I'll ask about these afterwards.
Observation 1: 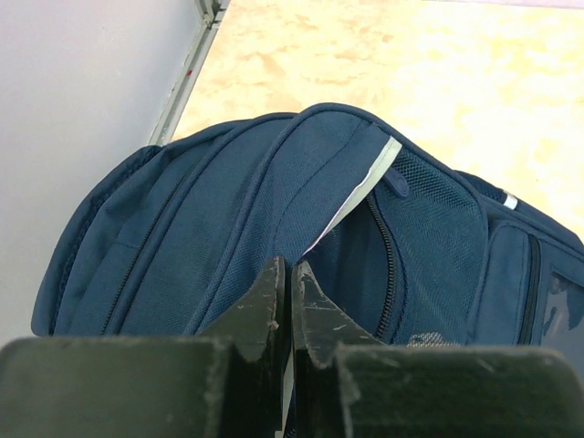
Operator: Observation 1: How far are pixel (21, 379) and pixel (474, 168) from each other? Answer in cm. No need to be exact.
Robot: 50 centimetres
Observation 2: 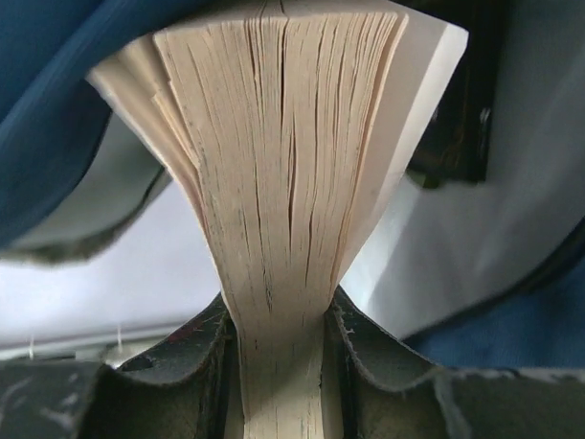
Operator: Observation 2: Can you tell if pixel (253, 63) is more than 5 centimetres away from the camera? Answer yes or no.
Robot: yes
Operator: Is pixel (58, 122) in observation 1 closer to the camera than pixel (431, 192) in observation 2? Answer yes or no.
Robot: no
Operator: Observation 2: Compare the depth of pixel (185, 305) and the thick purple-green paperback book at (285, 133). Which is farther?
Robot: pixel (185, 305)
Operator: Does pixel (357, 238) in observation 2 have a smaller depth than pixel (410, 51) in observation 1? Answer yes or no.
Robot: yes
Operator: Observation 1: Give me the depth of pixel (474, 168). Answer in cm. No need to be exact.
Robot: 47 centimetres
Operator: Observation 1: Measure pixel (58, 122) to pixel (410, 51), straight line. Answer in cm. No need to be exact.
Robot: 46 centimetres
